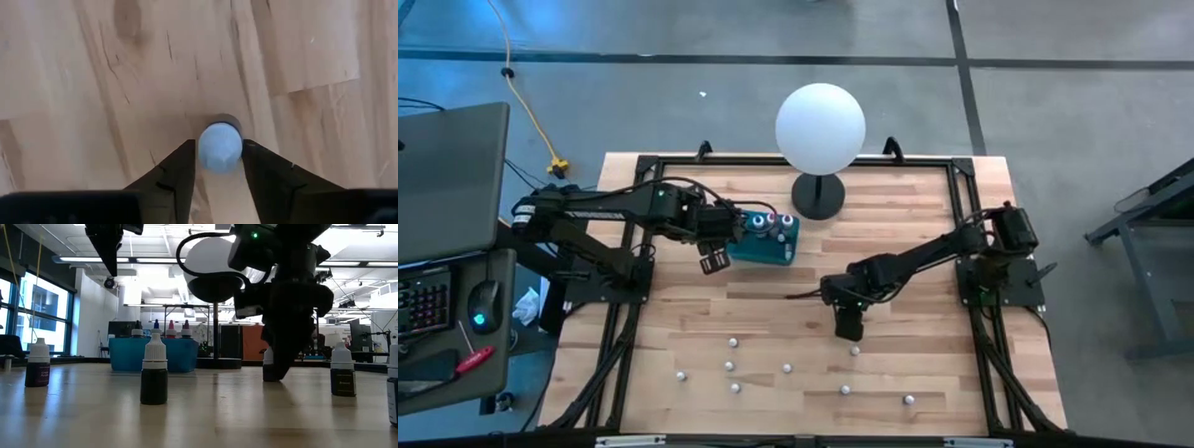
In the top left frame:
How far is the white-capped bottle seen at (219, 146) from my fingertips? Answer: approx. 16 millimetres
